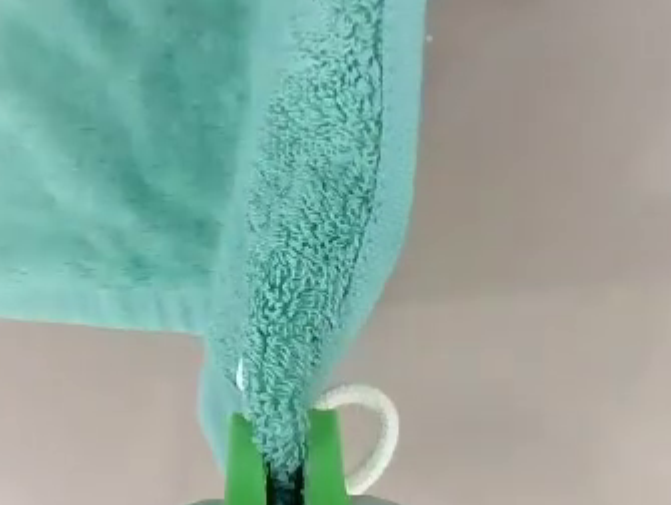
Input: Judging from the image, how far is the surface at (343, 215) from the surface at (119, 163)? Reply in plain English.
Output: I get 0.157 meters.
Input: How far back is the surface at (469, 467) relative to the surface at (545, 163), as seen by the camera? Reply in plain English.
Output: Close to 0.044 meters.
Input: Estimate how far from the lens the surface at (119, 163) is. Reply in plain English.
Output: Roughly 0.269 meters.
